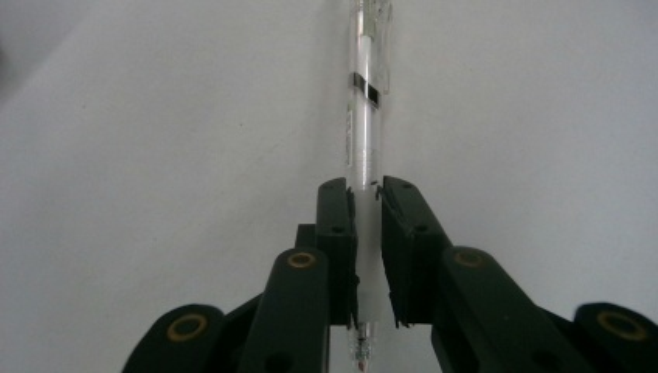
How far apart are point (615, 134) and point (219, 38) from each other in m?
0.173

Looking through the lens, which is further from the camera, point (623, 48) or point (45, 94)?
point (623, 48)

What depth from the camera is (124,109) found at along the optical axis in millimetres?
129

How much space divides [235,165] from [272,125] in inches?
0.85

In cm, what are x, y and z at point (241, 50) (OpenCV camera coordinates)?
(-3.7, -5.6, 13.9)

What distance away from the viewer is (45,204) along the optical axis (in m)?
0.119

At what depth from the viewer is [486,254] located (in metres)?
0.071

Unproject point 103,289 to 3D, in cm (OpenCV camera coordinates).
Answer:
(-7.7, 3.5, 11.4)

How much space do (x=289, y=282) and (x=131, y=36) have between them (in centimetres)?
13.1

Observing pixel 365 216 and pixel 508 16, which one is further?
pixel 508 16

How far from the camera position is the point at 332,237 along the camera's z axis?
0.244 ft

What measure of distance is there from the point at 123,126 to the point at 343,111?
8.5cm

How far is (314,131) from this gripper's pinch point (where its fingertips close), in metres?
0.039

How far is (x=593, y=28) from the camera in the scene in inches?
6.13

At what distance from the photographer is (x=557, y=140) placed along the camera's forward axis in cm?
14.1

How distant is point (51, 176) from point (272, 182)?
8.0cm

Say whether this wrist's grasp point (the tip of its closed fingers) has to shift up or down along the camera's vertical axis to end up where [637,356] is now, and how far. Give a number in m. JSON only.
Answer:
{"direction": "down", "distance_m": 0.018}

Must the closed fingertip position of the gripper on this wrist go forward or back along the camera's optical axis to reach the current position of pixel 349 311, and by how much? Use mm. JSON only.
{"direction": "back", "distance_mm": 35}

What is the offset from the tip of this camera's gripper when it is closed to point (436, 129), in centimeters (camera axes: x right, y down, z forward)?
(3.4, -3.1, 2.4)

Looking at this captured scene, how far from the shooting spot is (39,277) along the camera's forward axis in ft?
0.372

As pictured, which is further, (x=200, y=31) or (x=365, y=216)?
(x=200, y=31)

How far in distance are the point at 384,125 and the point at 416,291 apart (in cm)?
7.8

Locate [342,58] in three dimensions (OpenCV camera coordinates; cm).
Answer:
(0.5, -5.4, 14.2)

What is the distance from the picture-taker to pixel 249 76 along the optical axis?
0.137m

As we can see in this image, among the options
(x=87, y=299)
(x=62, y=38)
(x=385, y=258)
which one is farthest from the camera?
(x=62, y=38)

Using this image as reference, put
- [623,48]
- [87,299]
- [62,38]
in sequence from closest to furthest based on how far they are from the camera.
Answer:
[87,299] < [62,38] < [623,48]

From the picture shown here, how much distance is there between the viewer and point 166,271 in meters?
0.117
